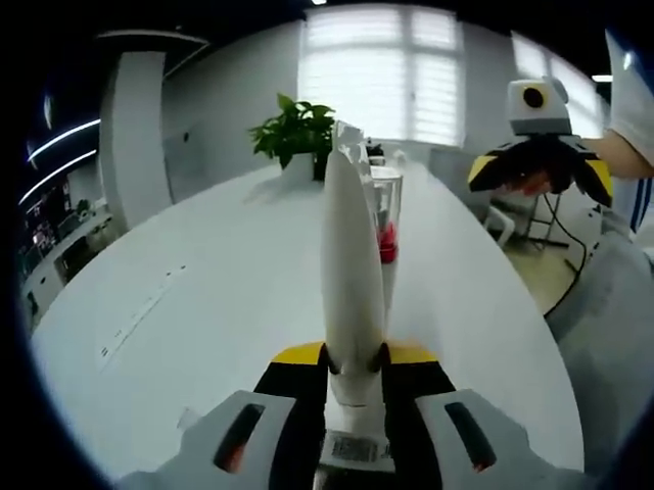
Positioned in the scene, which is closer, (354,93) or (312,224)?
(312,224)

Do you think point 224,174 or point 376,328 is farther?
point 224,174

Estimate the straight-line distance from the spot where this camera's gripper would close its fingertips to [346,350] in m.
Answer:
0.03

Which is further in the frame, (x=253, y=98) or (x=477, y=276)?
(x=253, y=98)

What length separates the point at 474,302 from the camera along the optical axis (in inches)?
9.76

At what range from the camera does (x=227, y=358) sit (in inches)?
7.01

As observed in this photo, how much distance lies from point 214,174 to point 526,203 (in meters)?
3.75

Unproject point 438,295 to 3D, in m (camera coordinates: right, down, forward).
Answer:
(0.120, 0.059, 0.266)

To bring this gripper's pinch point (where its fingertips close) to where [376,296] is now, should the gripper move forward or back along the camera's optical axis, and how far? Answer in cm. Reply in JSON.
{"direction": "back", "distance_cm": 3.7}

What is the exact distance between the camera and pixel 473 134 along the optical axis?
1682 millimetres

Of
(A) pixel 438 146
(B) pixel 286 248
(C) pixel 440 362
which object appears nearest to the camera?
(C) pixel 440 362

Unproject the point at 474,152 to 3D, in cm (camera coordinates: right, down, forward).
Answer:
(129.4, -101.0, 177.0)

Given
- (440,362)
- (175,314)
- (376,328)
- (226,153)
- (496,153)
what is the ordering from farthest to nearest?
(226,153), (175,314), (440,362), (496,153), (376,328)

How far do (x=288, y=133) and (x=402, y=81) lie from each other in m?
1.68

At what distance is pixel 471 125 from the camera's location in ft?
5.39

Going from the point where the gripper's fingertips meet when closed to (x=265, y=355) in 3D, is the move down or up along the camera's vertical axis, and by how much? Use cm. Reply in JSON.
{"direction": "down", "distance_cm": 5.5}

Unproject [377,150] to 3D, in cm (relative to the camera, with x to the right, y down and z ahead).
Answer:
(20.1, -68.4, 134.8)

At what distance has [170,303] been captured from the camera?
0.23 meters

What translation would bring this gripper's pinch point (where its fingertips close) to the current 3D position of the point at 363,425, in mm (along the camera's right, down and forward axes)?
(15, 87, 6)

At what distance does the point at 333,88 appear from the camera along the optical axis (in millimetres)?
1702

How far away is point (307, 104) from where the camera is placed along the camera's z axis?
73.4 centimetres

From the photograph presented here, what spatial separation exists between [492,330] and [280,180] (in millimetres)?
977

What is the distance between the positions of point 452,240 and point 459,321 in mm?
218

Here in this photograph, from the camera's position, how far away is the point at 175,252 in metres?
0.36

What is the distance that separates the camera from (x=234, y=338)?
0.664ft

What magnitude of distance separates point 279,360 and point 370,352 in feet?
0.14

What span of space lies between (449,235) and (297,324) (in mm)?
349
